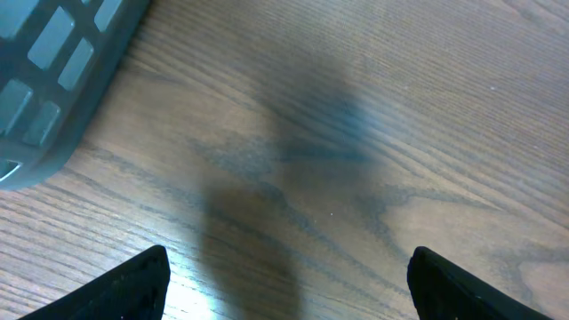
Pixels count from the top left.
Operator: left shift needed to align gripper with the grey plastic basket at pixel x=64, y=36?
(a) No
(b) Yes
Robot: b
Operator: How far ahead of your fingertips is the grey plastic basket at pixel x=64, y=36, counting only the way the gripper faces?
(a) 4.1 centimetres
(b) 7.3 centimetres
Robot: b
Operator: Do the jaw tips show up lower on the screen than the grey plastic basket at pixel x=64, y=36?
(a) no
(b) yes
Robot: b
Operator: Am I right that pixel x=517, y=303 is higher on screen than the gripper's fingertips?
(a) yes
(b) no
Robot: b
